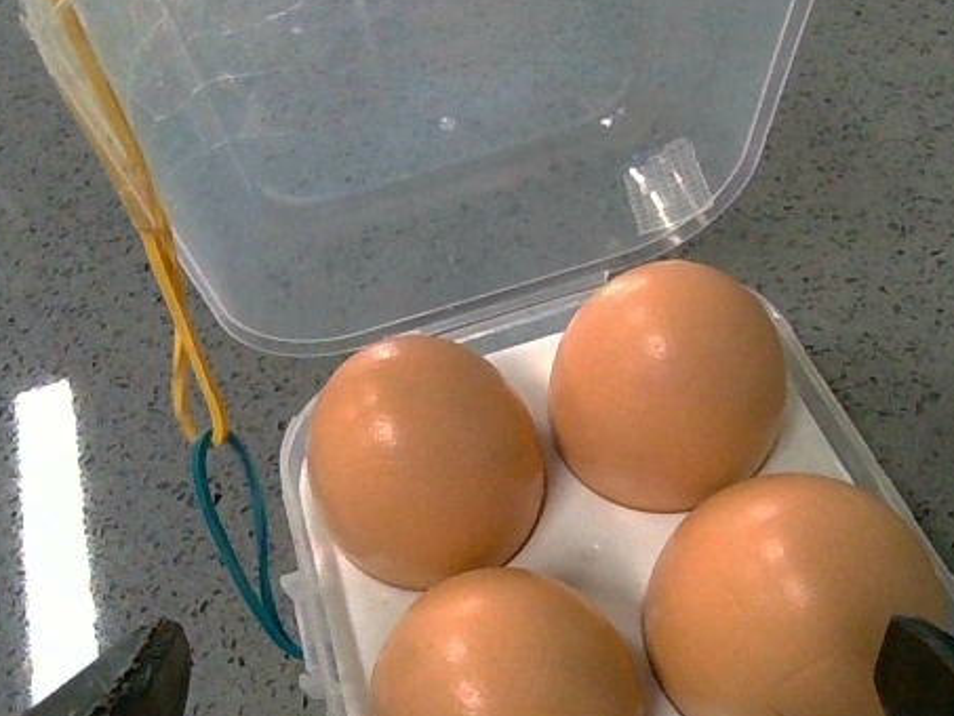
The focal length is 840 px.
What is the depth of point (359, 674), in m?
0.136
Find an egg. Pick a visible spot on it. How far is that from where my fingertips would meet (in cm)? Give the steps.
Where the fingertips would meet: at (514, 643), depth ~ 10.0 cm
Egg: at (504, 685), depth ~ 11.2 cm
Ahead = object depth - fingertip depth = 11.2 - 10.0 = 1.2 cm
Right of the fingertips ~ 0.0 cm
Down from the fingertips ~ 0.8 cm
Total distance = sqrt(ahead**2 + right**2 + down**2) = sqrt(1.2**2 + 0.0**2 + 0.8**2) = 1.4 cm
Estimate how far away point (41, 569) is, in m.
0.196
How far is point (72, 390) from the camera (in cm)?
22.4
